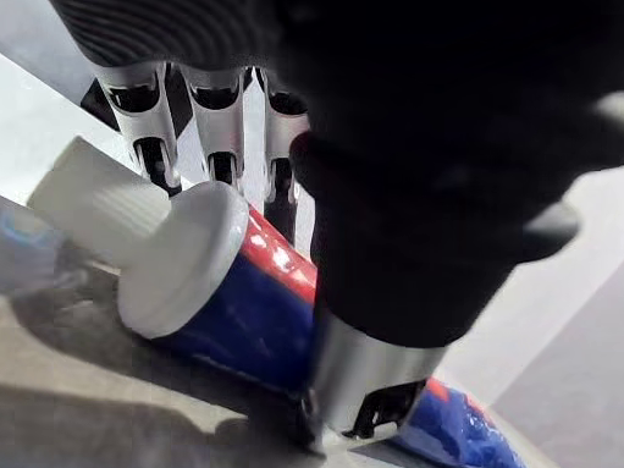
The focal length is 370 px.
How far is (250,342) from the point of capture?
0.320 feet

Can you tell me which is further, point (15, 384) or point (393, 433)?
point (393, 433)

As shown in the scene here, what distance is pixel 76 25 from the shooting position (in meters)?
0.082

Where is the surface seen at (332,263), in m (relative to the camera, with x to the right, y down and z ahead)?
(0.004, 0.005, 0.067)

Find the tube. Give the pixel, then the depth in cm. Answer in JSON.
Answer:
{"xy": [253, 304], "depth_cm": 9.6}

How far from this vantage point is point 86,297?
9.8cm

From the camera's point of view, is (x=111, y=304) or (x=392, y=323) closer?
(x=392, y=323)

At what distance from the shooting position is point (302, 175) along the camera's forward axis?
0.068m

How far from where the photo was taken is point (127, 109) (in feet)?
0.479

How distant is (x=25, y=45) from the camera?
362mm

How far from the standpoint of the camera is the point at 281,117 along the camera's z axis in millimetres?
143

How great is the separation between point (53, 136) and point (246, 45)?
1.040ft

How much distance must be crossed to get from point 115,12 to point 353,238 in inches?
2.80

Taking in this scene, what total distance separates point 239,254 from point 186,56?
0.156ft

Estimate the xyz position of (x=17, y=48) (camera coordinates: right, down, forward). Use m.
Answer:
(-0.295, -0.186, 0.359)

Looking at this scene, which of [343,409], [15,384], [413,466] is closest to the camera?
[15,384]

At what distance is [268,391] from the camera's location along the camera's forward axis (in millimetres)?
108

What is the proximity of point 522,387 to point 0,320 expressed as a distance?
3.379ft
